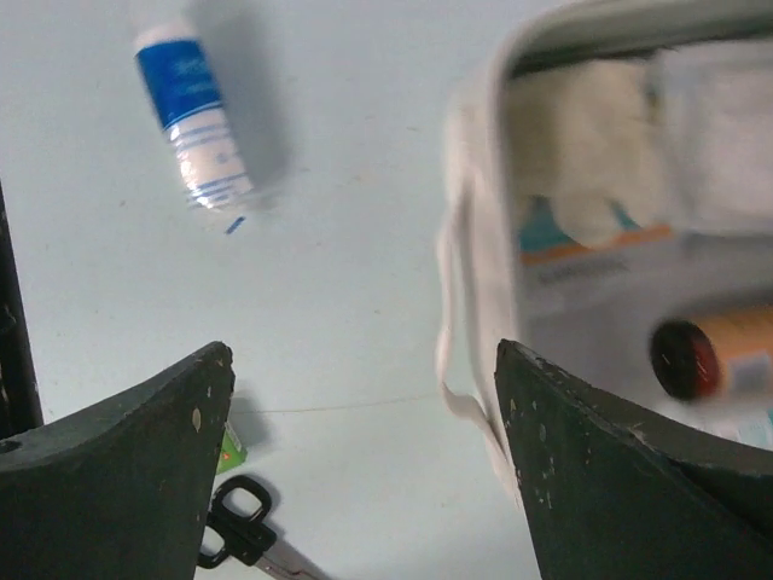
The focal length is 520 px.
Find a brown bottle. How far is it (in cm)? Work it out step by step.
Location: (760, 347)
Opposite edges: (755, 307), (765, 388)
Size in the image = sqrt((765 - 755)^2 + (388 - 307)^2) = 82 px
Physical size: about 4.4 cm
Distance from the camera = focal length * physical size / size in the image = 520 * 4.4 / 82 = 27.9 cm
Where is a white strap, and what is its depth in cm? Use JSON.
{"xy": [464, 407], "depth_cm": 24.3}
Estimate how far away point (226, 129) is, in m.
0.252
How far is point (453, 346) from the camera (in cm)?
29.9
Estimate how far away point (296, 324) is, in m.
0.293
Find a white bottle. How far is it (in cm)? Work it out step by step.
Location: (169, 51)
Opposite edges: (157, 115), (219, 92)
Size in the image = sqrt((219 - 157)^2 + (115 - 92)^2) = 66 px
Physical size: about 3.1 cm
Distance from the camera = focal length * physical size / size in the image = 520 * 3.1 / 66 = 24.4 cm
